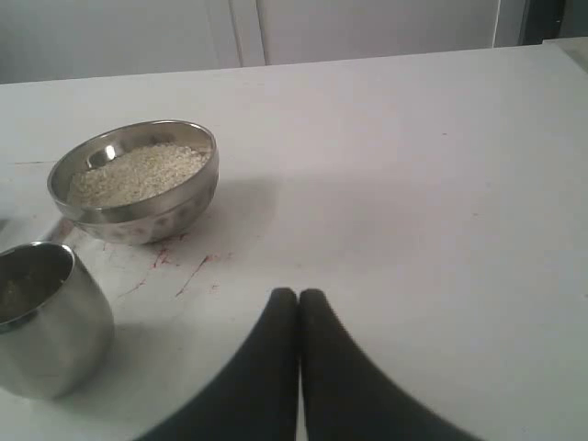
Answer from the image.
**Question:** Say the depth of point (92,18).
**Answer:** Approx. 1.116 m.

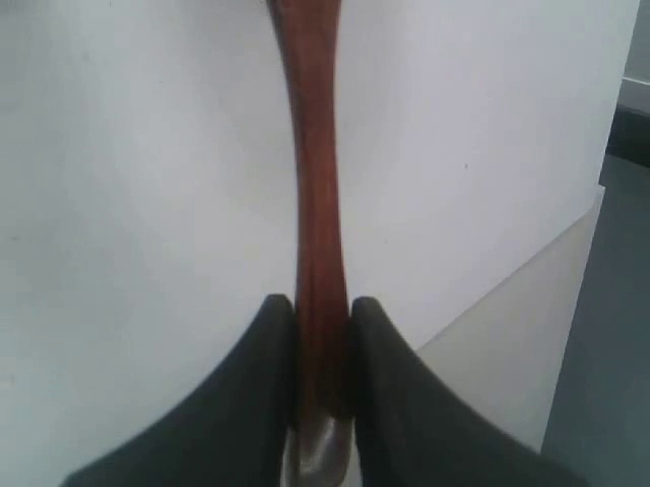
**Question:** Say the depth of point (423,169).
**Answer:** Approx. 0.397 m.

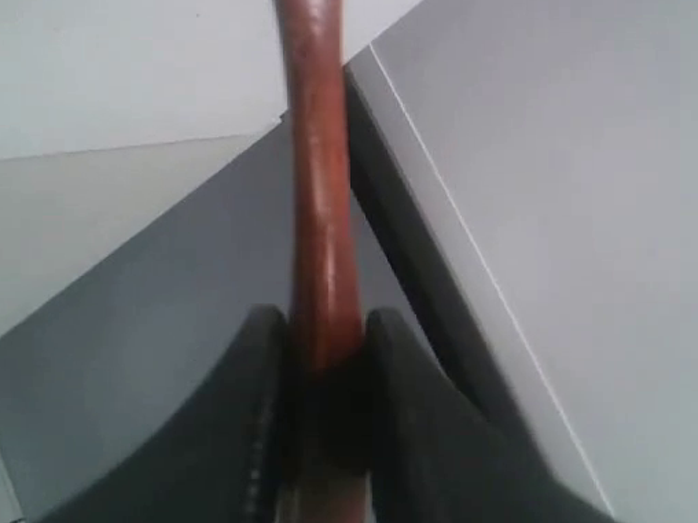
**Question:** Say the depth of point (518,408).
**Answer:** Approx. 1.063 m.

